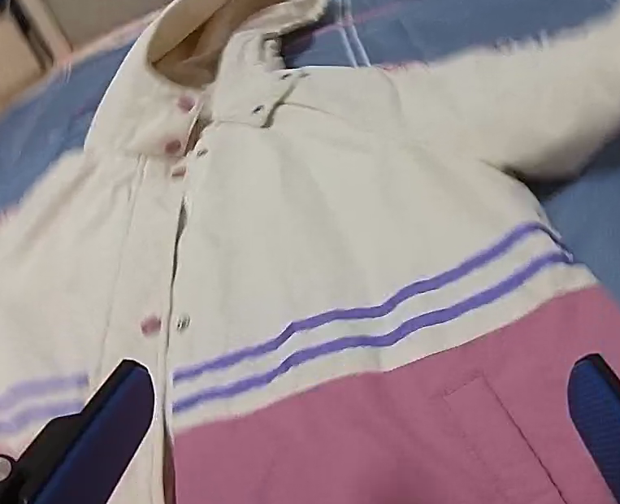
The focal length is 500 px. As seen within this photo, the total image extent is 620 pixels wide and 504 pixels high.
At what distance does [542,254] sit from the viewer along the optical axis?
229 millimetres

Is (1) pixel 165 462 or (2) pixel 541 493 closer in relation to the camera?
(2) pixel 541 493

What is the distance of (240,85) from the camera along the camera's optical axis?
0.468 meters

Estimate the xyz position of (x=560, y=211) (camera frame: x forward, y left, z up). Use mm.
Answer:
(270, -148, 23)

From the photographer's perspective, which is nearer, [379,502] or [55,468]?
[55,468]

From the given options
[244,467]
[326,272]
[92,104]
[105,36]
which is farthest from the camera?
[105,36]

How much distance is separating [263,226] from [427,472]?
0.205 meters

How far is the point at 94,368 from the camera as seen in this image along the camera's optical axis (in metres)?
0.310

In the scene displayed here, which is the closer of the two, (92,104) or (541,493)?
(541,493)

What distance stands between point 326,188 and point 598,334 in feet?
0.684

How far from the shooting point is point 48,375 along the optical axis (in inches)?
12.43

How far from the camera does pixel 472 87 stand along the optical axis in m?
0.344

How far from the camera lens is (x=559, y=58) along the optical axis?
10.60 inches

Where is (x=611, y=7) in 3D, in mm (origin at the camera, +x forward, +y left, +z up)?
(408, -311, 255)

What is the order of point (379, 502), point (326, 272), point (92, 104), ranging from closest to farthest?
point (379, 502), point (326, 272), point (92, 104)

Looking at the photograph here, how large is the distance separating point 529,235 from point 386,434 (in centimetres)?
12.2

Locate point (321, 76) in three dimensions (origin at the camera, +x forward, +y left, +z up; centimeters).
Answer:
(44.7, -0.9, 16.3)

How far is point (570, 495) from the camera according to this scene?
0.549ft

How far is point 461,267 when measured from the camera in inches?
9.82

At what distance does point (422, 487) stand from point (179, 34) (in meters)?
0.504

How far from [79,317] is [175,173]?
0.175 meters

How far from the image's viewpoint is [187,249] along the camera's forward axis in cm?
36.8

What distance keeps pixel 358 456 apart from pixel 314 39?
1.676 feet
